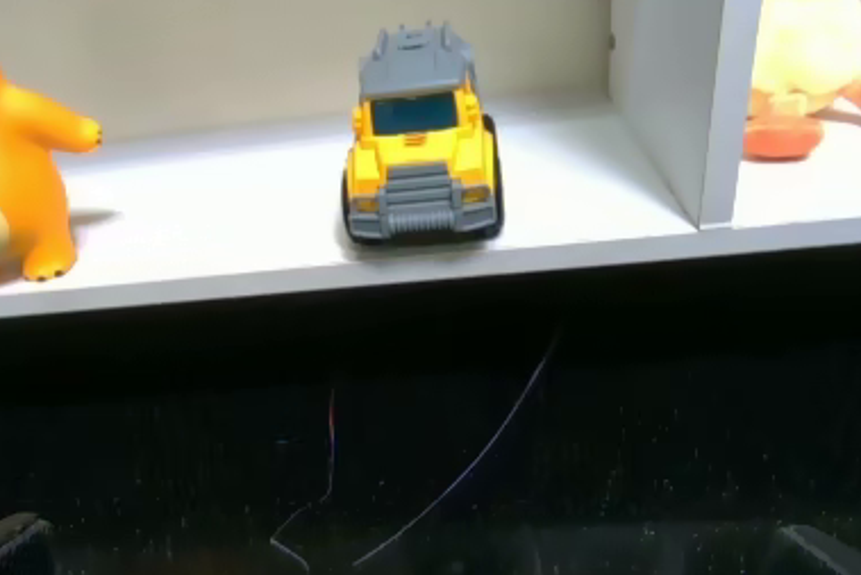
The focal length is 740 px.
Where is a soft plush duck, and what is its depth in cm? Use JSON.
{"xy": [812, 37], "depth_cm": 30.8}
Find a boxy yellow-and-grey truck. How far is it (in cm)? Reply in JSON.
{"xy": [421, 139], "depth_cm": 26.9}
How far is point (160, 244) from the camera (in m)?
0.336
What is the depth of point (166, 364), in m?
0.431
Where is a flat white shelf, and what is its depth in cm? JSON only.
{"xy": [221, 230], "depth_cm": 33.8}
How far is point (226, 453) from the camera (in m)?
0.358
